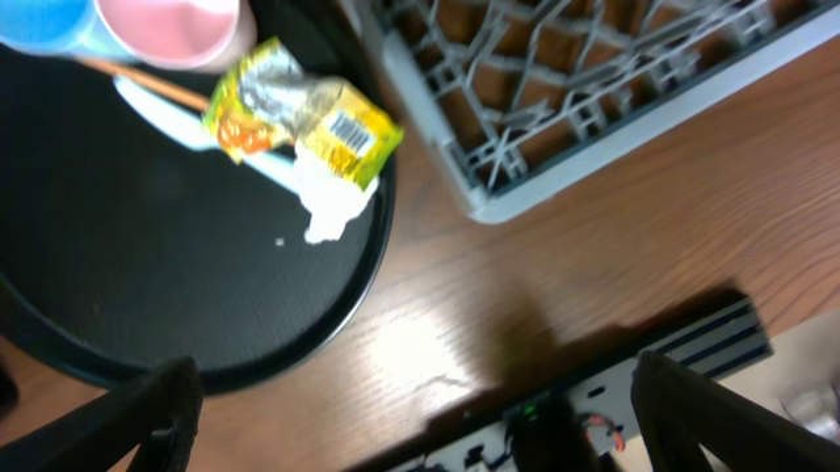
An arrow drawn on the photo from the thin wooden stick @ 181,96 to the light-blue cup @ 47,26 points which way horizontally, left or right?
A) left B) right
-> A
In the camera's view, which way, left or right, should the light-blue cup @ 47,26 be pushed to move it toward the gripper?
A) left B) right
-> B
